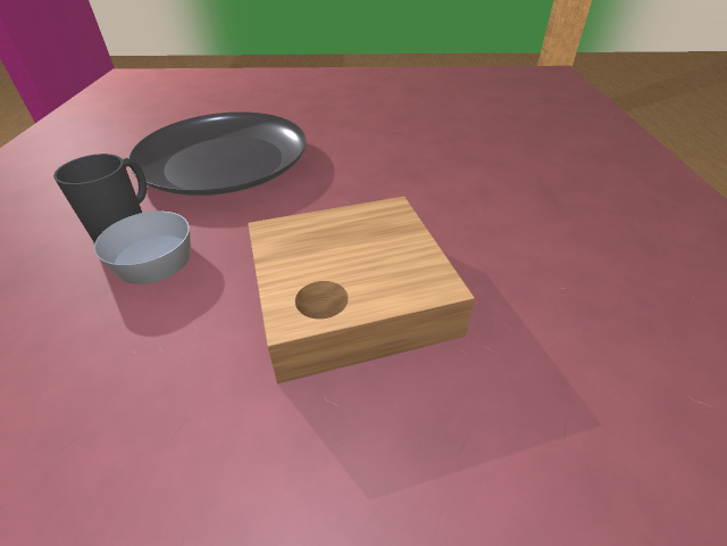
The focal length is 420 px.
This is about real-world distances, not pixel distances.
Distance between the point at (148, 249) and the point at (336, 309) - 257 mm
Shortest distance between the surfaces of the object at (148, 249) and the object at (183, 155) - 56 mm
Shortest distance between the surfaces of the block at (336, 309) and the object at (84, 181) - 162 mm
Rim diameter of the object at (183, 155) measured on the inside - 262 mm
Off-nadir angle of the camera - 48 degrees
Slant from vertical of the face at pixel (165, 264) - 12 degrees
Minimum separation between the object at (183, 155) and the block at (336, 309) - 124 mm
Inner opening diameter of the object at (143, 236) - 97 mm
